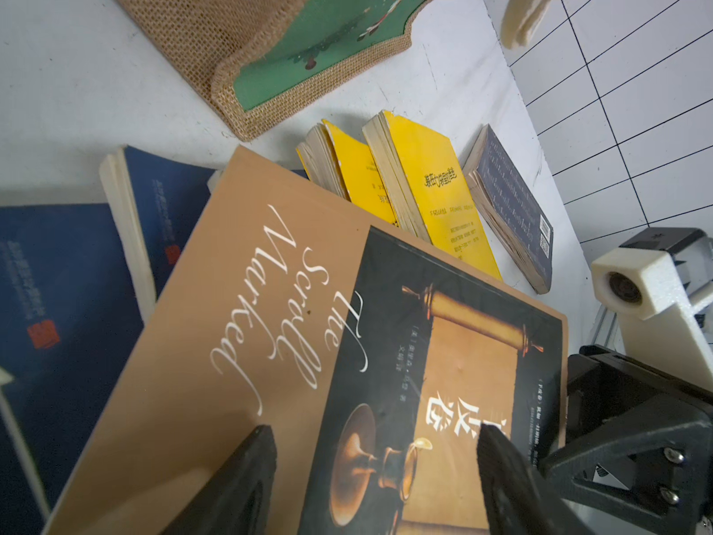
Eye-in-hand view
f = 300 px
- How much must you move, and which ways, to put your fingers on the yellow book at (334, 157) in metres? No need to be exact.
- I'd say 0.02 m to the left, 0.06 m up and 0.11 m forward.
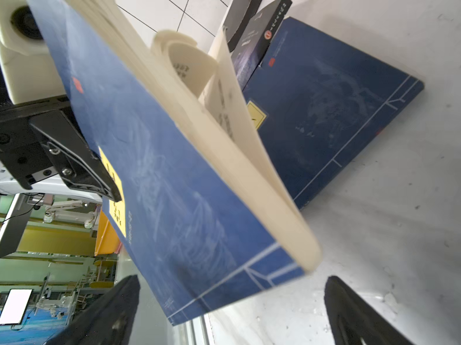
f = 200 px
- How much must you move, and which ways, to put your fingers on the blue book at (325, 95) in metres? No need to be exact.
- I'd say 0.08 m to the right, 0.07 m up and 0.11 m forward.
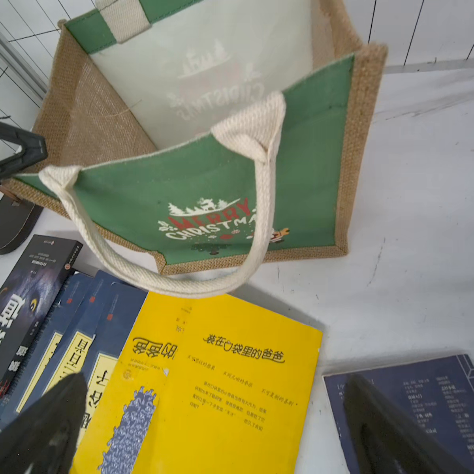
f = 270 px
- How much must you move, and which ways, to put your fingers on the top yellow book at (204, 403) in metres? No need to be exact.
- I'd say 0.01 m to the left, 0.17 m down and 0.11 m forward.
